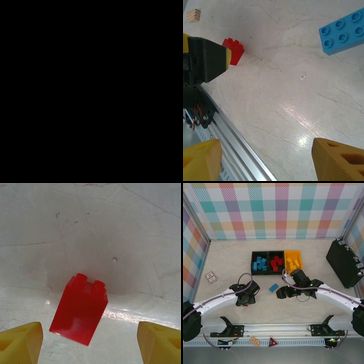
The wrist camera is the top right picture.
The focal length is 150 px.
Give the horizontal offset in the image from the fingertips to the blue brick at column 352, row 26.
That's 3.7 in right.
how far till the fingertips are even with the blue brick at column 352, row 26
It's 4.1 in.
